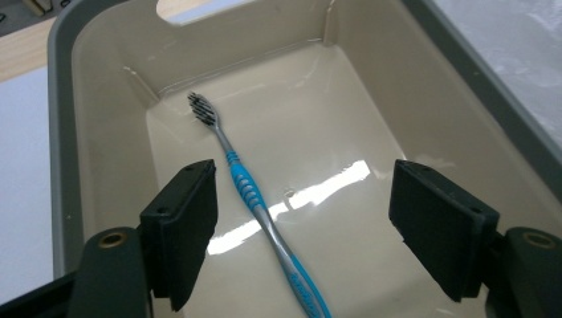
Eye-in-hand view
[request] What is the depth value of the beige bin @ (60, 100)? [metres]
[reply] It's 0.143m away.
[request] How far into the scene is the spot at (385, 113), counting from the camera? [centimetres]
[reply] Maybe 21.3cm.
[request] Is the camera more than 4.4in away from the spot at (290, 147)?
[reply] yes
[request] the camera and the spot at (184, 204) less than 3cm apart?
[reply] no
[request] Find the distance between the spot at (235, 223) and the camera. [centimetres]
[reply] Depth: 19.5cm.
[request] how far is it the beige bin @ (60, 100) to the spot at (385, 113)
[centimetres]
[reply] I get 20.0cm.
